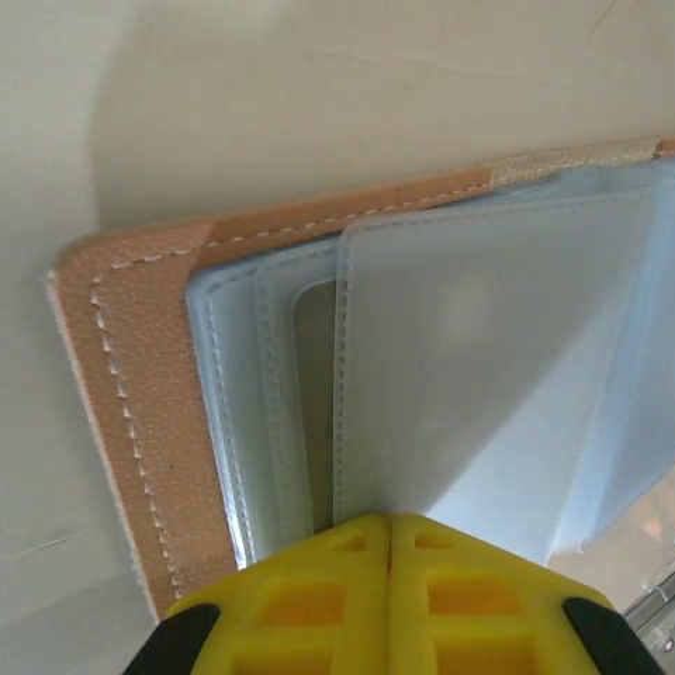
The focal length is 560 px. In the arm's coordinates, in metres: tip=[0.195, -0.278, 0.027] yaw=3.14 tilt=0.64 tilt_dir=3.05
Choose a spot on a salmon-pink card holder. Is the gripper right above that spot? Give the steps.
Salmon-pink card holder: pixel (128, 366)
Where the gripper would land: (356, 506)
Offset right in the image ≈ -0.031 m
Offset up in the image ≈ 0.044 m
Image right, in the arm's axes = (cos(yaw), sin(yaw)) = (cos(3.14), sin(3.14)) = (-1.000, 0.002)
Image up, in the arm's axes = (-sin(yaw), cos(yaw)) = (-0.002, -1.000)
Move = offset right × image right + offset up × image up = -0.031 × (-1.000, 0.002) + 0.044 × (-0.002, -1.000) = (0.031, -0.044) m
Target = tip + move = (0.195, -0.278) + (0.031, -0.044) = (0.226, -0.322) m
Distance to move = √(0.031² + (-0.044)²) = 0.054 m
Lined up (within 0.02 m)? 0.054 ≥ 0.02, so no
